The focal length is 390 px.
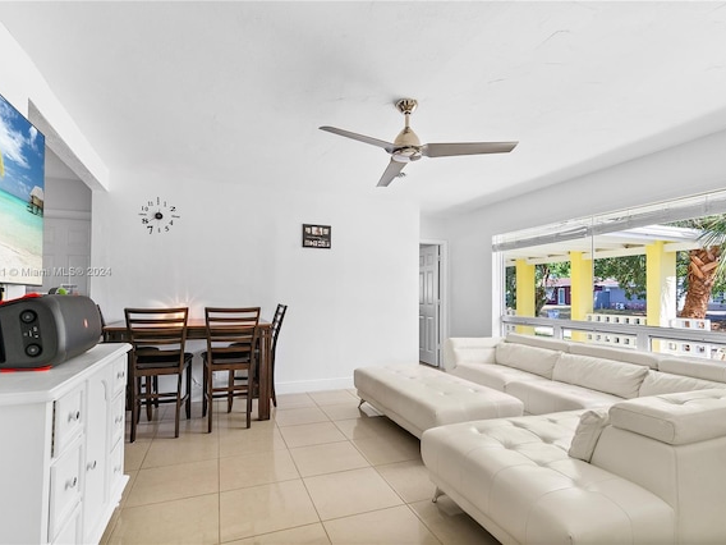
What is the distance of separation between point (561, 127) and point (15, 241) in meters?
3.48

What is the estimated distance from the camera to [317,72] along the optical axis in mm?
2232

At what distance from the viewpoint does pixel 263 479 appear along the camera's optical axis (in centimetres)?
246

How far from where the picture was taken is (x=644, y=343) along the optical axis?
3.76 metres

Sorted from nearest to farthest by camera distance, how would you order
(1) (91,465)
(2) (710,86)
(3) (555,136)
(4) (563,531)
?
1. (4) (563,531)
2. (1) (91,465)
3. (2) (710,86)
4. (3) (555,136)

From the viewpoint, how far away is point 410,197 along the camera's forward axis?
16.9ft

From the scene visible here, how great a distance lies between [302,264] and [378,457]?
256 cm

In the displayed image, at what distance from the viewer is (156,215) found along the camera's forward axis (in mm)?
4130

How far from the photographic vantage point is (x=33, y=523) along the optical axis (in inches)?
45.6

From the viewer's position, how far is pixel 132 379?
10.3 feet

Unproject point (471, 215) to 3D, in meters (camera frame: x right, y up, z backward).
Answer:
(1.66, 0.88, -6.01)

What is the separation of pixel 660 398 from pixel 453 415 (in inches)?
47.6

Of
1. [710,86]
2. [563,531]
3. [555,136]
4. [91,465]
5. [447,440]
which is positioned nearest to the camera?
[563,531]

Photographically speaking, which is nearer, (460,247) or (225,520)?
(225,520)

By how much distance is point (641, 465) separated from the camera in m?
1.53

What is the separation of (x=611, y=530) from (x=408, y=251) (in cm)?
421

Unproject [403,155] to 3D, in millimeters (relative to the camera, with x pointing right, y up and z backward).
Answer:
(262, 768, -2554)

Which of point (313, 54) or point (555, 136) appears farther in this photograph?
point (555, 136)

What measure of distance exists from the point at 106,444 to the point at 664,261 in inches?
179

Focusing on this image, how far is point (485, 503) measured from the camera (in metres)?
1.67

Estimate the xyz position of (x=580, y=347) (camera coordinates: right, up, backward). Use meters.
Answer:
(2.08, -0.71, -3.74)

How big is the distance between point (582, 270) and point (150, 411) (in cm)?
470

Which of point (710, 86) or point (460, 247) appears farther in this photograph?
point (460, 247)
